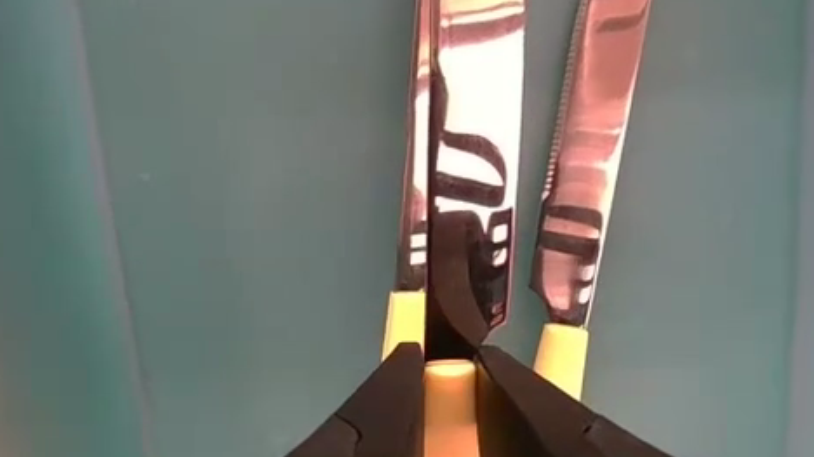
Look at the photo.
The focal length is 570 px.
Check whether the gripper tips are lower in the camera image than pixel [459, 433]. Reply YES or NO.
NO.
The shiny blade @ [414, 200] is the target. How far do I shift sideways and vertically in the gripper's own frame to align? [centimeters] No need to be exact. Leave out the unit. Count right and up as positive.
[-1, 3]
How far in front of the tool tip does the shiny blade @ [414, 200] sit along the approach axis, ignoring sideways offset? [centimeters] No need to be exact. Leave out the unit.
2
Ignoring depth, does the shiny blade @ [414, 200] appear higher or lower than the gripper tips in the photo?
Higher.
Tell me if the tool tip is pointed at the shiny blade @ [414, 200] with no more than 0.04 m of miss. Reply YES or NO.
YES.
